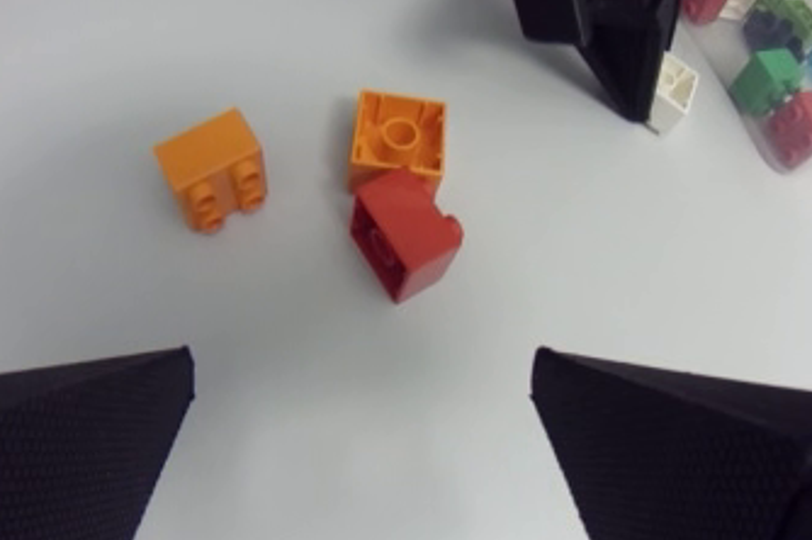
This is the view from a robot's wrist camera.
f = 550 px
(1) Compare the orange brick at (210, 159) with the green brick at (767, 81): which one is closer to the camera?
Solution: the orange brick
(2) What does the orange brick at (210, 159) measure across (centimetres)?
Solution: 3.1 cm
